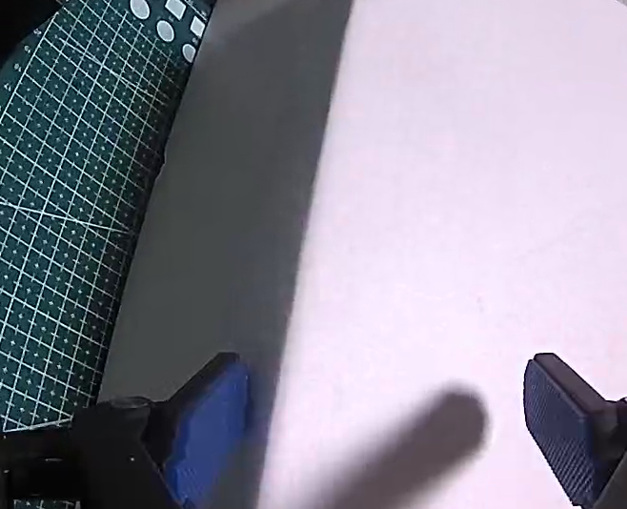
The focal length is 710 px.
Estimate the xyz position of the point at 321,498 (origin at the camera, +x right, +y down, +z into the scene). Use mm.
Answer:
(1, 47, 133)

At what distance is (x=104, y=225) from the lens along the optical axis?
0.27m

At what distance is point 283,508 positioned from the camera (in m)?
0.13

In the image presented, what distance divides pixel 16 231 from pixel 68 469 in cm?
16.3

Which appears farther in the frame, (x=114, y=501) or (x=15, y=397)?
(x=15, y=397)

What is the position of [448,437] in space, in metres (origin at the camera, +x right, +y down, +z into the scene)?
(0.029, 0.040, 0.149)

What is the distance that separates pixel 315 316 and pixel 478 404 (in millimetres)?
43

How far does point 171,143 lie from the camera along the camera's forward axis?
0.986ft

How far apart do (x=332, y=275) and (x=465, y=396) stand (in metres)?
0.04

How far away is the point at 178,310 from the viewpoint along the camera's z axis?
0.736ft

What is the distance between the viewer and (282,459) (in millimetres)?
133

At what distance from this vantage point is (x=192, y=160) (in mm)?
276

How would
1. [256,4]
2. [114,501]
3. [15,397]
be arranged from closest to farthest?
[114,501] → [15,397] → [256,4]

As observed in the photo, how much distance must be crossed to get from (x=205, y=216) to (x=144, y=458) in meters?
0.16

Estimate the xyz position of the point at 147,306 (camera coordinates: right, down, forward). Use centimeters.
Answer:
(-5.8, 1.8, 24.3)

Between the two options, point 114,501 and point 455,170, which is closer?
point 114,501

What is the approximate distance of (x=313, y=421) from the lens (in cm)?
13.8

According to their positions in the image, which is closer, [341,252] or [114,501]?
[114,501]

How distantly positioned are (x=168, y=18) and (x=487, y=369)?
0.792 feet

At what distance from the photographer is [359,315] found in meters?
0.15

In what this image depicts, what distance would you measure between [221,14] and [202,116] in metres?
0.08

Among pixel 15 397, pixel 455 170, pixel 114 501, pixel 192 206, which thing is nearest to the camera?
pixel 114 501

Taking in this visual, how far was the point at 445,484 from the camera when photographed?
14.5cm
